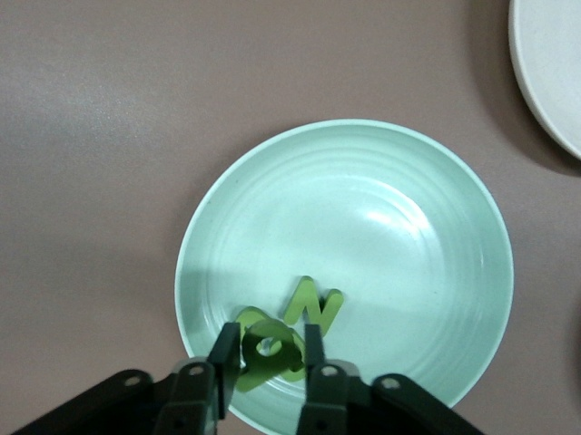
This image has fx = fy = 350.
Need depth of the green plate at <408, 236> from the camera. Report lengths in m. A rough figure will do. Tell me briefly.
The distance between the lens and the green plate at <408, 236> is 0.22 m.
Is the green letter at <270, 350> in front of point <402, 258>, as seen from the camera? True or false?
True.
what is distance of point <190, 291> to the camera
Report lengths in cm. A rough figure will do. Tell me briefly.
The distance between the lens and point <190, 291> is 20 cm.
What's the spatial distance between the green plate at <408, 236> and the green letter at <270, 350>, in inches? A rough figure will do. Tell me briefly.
The green plate at <408, 236> and the green letter at <270, 350> are 5 in apart.
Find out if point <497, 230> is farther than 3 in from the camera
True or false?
True.
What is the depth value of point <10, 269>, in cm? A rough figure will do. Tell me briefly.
The camera sees point <10, 269> at a depth of 22 cm.
